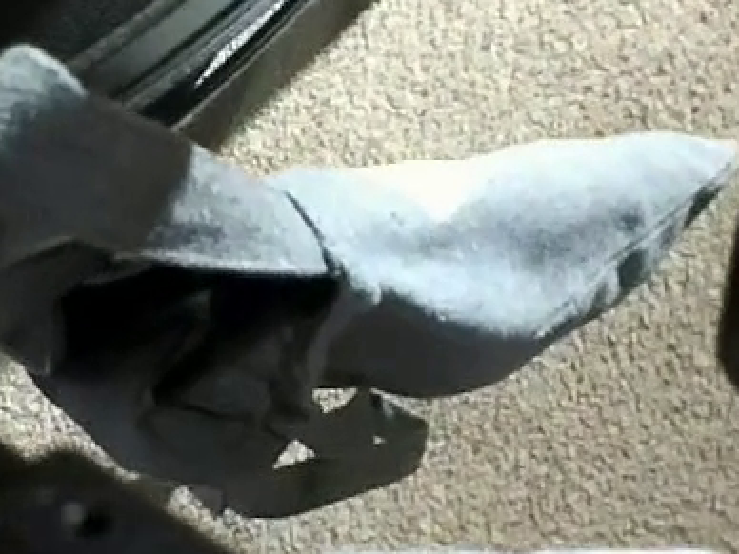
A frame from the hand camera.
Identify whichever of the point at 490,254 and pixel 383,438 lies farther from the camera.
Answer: Pixel 383,438.
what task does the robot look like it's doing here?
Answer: It may be about to pick up the grey-blue fabric item from the floor, but a single frame doesn't confirm it.
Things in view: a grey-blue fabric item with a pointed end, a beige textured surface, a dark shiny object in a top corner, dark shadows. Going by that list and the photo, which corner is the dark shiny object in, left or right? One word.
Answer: Left
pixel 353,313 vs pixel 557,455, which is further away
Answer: Pixel 557,455.
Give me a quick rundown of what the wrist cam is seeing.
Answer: A light grey-blue fabric item with a pointed end and a dark opening lies on a beige, carpet-like textured surface. Strong light comes in and casts dark shadows around it. A dark, shiny object sits in the upper left corner, and there are dark shapes along the lower left and right edges.
